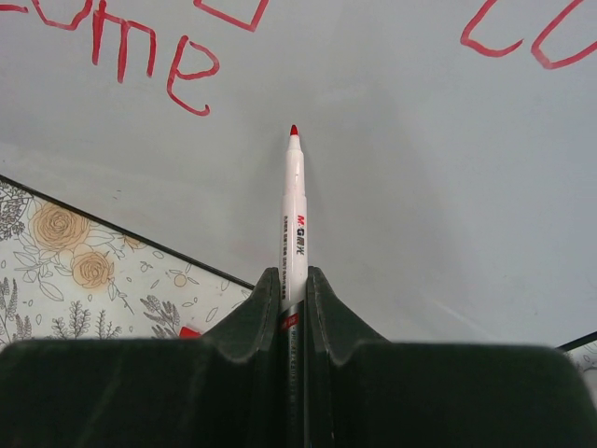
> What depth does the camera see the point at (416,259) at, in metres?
About 0.221 metres from the camera.
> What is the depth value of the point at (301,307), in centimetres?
10.4 centimetres from the camera.
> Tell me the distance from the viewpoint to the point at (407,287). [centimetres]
24.2 centimetres or so.
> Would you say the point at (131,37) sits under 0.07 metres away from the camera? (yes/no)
no
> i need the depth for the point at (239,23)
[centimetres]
Approximately 14.8 centimetres.
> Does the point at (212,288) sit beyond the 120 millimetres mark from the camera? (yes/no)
yes
